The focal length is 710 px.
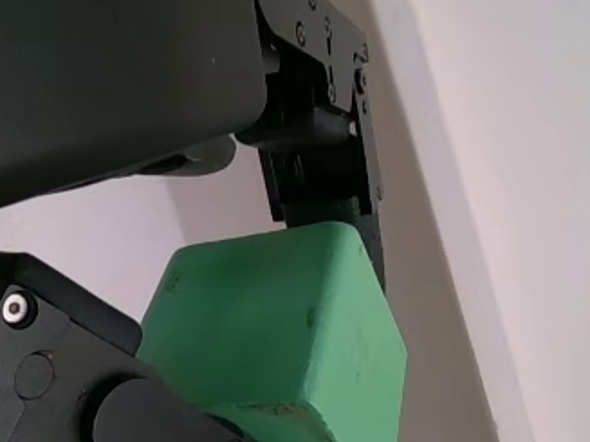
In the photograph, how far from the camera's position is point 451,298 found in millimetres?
613

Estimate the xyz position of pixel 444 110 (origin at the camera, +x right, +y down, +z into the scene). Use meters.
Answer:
(0.120, -0.089, 0.607)

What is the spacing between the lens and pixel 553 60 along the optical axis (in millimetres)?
601

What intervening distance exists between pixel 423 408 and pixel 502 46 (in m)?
0.310

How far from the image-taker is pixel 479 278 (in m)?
0.612

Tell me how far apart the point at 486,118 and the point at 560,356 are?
0.210 meters

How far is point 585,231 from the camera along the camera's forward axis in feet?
2.006

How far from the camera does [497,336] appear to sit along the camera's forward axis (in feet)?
2.019

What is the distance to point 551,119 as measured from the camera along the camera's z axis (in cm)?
60.5

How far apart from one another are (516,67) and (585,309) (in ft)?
0.679

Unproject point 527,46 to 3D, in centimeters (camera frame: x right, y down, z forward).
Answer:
(18.3, -13.8, 60.1)

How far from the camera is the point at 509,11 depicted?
600 mm

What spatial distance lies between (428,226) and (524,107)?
12.0cm

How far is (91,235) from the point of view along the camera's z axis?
1.545 ft

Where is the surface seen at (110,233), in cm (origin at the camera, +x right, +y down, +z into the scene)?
(-13.4, 0.9, 50.3)

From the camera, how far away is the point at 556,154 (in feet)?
1.993
